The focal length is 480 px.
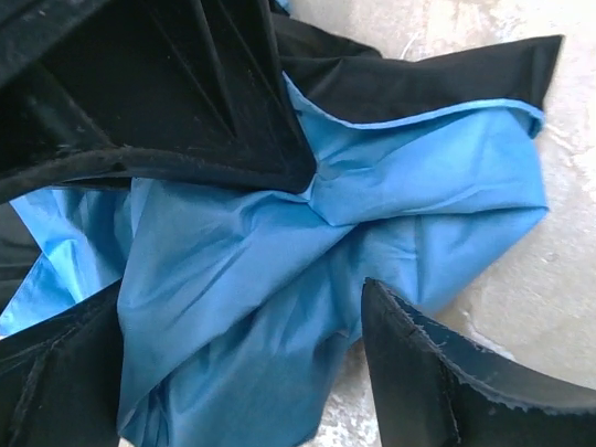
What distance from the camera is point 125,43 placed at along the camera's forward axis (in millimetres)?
91

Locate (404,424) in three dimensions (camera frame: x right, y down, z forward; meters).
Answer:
(0.024, 0.045, 0.108)

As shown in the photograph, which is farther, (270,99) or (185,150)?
(270,99)

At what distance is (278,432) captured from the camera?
0.123m

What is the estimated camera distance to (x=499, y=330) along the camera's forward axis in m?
0.149

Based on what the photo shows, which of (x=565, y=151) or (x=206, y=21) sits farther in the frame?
(x=565, y=151)

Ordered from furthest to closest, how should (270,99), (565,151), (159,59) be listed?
(565,151), (270,99), (159,59)

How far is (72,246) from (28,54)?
0.105 metres

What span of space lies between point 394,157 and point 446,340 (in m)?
0.054

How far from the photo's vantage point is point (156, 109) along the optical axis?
0.316ft

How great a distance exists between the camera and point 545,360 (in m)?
0.144

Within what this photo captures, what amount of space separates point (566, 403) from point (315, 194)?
0.283ft

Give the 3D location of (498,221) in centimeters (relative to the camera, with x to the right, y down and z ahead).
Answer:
(5.4, -0.1, 13.0)

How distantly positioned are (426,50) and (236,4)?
7.8 cm

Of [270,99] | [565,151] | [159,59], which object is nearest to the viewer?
[159,59]

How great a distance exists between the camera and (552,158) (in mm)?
146

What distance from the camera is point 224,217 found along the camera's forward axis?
0.117m

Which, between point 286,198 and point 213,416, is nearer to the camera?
point 213,416

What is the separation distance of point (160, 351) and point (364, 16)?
13.2 centimetres

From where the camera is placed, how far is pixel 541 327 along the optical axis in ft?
0.476

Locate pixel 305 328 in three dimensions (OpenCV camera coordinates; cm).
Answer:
(0.2, 2.8, 12.9)

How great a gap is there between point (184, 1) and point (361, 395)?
0.434 feet

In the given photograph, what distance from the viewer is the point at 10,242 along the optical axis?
0.174 meters
